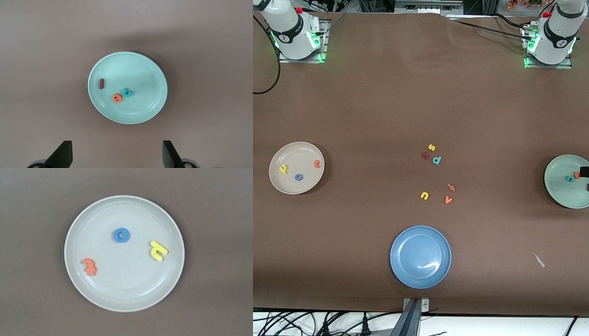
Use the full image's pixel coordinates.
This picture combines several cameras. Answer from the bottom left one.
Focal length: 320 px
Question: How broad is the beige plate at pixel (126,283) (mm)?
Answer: 199 millimeters

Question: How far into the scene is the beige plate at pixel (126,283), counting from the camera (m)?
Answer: 0.562 meters

